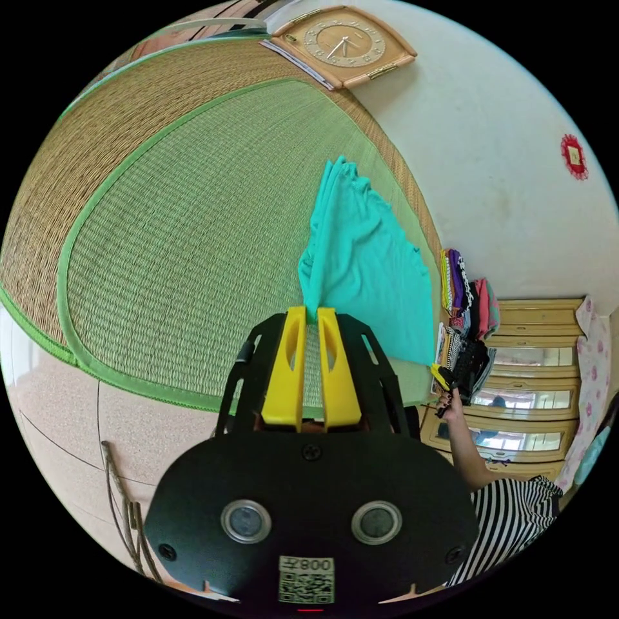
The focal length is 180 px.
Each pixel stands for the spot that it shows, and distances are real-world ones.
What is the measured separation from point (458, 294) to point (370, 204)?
1.03 m

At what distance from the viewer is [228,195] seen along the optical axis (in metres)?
0.18

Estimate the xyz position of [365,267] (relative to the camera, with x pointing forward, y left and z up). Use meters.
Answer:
(0.346, -0.106, 0.096)

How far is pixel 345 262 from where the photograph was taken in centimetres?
30.2

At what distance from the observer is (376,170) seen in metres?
0.44

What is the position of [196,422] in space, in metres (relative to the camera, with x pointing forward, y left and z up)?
(0.630, 0.525, -0.483)

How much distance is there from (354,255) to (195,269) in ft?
0.88

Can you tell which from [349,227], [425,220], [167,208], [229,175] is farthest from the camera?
[425,220]

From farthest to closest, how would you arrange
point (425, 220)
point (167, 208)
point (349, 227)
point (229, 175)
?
point (425, 220) → point (349, 227) → point (229, 175) → point (167, 208)

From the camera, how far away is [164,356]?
135mm

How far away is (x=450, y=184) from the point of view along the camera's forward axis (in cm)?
64.8

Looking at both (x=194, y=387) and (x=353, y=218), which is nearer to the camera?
(x=194, y=387)

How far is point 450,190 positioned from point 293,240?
1079mm

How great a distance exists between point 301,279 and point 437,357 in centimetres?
102.6

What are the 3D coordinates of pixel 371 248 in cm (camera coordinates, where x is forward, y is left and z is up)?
(36.7, -12.9, 14.5)

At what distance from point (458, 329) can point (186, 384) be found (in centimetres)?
166.4

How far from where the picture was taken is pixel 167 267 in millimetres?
138

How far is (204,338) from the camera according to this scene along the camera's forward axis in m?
0.16

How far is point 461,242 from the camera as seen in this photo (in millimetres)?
988

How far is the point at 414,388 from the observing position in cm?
61.8

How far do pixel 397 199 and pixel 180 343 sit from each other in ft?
2.38

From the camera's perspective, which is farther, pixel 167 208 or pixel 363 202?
pixel 363 202

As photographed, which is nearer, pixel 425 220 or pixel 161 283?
pixel 161 283
